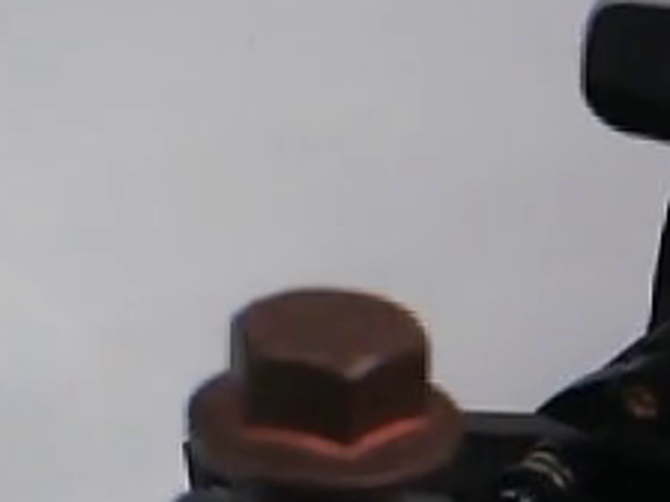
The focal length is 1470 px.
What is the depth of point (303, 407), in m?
0.104
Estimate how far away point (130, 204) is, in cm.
73.5
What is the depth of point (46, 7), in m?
0.712
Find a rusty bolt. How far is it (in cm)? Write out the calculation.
Location: (327, 401)
Edge pixels: (201, 391), (438, 391)
Size in pixels = 438 - 201 = 237 px
Actual size ≈ 1.7 cm
Distance = focal length × actual size / size in pixels = 1470 × 1.7 / 237 = 10.5 cm
